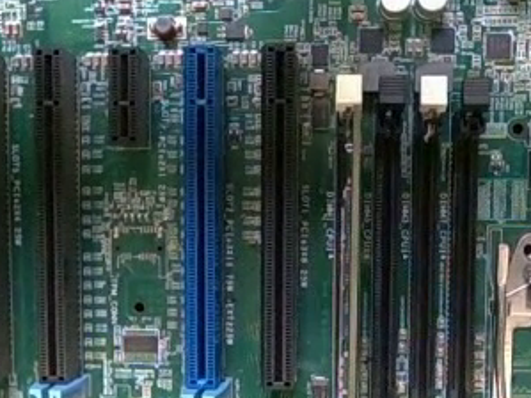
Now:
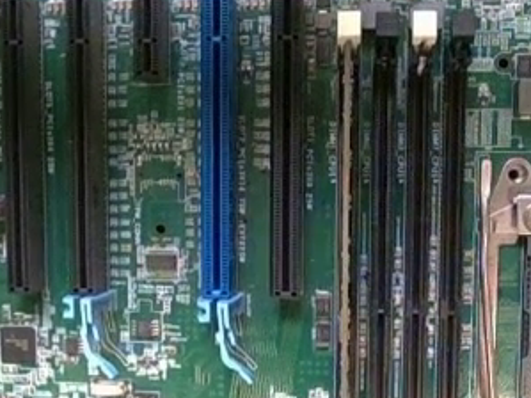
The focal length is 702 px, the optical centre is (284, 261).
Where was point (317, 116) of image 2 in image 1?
[312, 185]
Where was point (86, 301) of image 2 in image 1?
[55, 392]
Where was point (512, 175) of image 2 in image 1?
[527, 250]
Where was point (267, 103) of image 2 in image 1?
[257, 171]
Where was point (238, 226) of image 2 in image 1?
[226, 305]
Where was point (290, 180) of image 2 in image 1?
[283, 255]
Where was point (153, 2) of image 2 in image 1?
[131, 61]
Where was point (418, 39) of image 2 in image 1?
[426, 107]
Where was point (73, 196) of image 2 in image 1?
[42, 272]
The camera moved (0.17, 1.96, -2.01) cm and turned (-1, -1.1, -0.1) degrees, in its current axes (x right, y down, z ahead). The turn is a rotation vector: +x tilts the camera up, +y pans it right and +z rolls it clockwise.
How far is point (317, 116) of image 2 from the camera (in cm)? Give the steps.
Match in image 1: (312, 185)
Lens distortion: small
With the camera's turn undone = (312, 185) rotated by (1, 1.1, 0.1) degrees = (326, 173)
Shift in y = 173 - 116 = 57 px
Pixels from centre = 173 - 261 = -88 px
Depth = (focal length * move down - pixels from centre * move ahead) / shift = (702 * 1.96 - (-88) * (-2.01)) / 57 = (1375.92 - 176.88) / 57 = 1199.04 / 57 = 21.0 cm
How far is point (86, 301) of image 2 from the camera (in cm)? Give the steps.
Match in image 1: (55, 392)
Lens distortion: small
With the camera's turn undone = (55, 392) rotated by (1, 1.1, 0.1) degrees = (70, 378)
Shift in y = 378 - 301 = 77 px
Pixels from centre = 378 - 261 = 117 px
Depth = (focal length * move down - pixels from centre * move ahead) / shift = (702 * 1.96 - 117 * (-2.01)) / 77 = (1375.92 - (-235.17)) / 77 = 1611.09 / 77 = 20.9 cm
